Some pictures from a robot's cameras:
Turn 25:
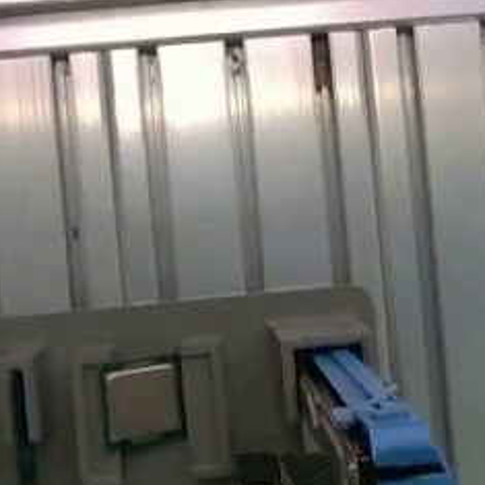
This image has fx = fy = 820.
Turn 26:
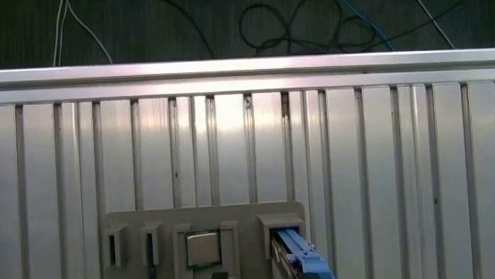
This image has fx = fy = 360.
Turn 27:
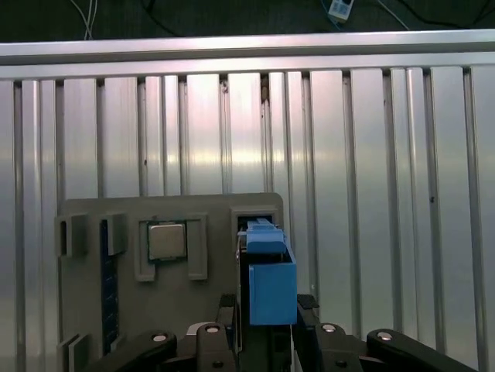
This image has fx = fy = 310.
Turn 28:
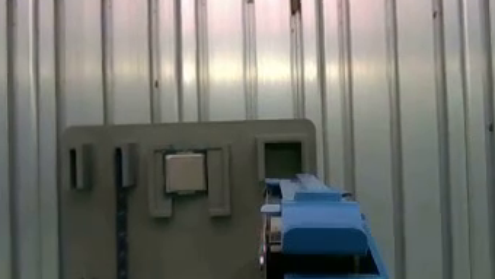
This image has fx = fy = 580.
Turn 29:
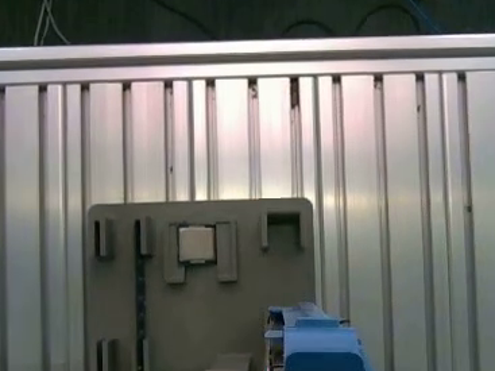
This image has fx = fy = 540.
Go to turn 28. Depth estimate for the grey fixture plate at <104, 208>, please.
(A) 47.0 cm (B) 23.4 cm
A
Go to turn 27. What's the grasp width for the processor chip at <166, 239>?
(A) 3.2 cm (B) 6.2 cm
A
